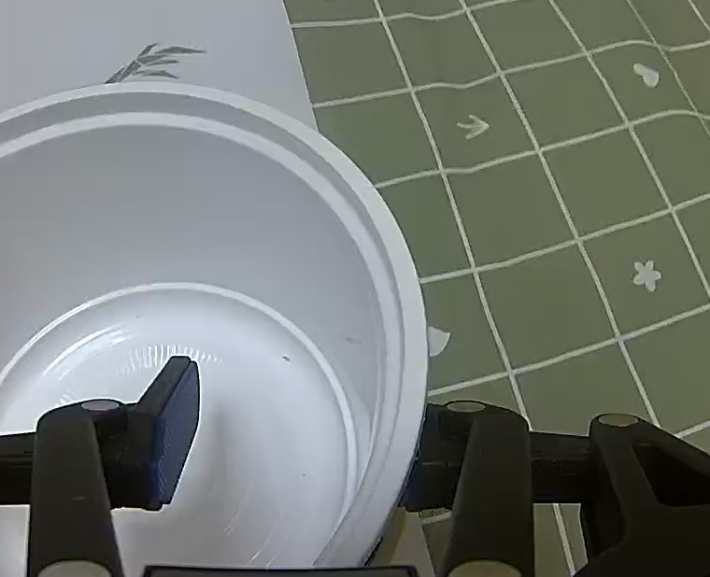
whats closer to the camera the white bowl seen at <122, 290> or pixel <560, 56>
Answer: The white bowl seen at <122, 290>
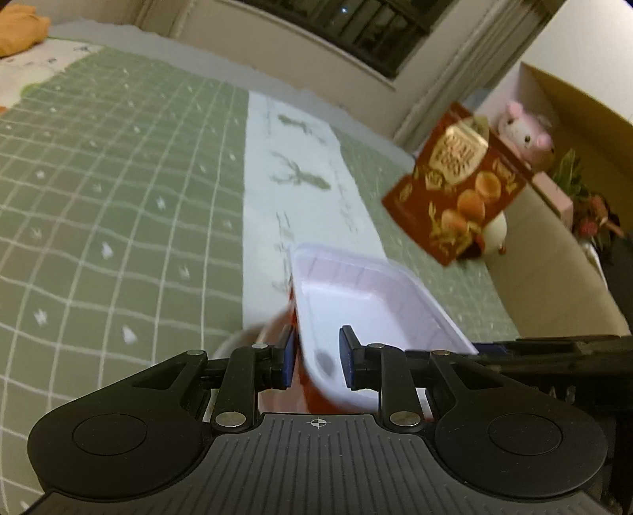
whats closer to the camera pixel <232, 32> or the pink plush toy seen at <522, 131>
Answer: The pink plush toy seen at <522, 131>
